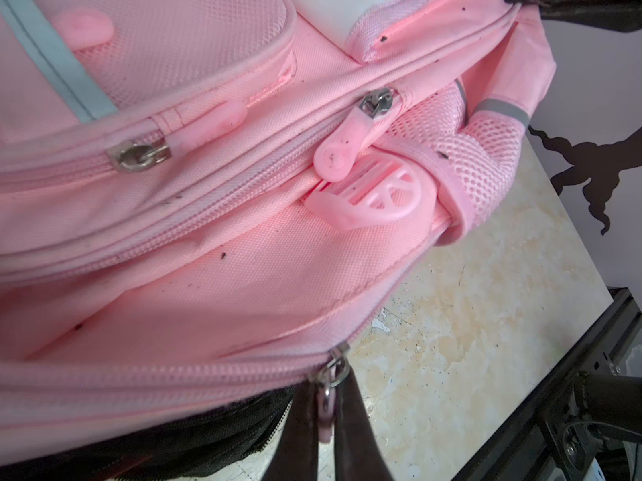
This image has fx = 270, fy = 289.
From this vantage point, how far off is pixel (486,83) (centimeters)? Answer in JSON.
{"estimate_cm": 14.3}
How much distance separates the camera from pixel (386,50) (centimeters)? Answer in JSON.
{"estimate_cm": 12.2}
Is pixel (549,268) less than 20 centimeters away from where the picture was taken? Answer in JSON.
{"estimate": false}
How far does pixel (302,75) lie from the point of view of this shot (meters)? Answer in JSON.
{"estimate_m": 0.110}
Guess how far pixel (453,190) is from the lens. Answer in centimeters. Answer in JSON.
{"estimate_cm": 10.3}
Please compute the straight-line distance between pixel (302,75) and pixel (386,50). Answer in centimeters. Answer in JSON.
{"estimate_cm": 4.4}
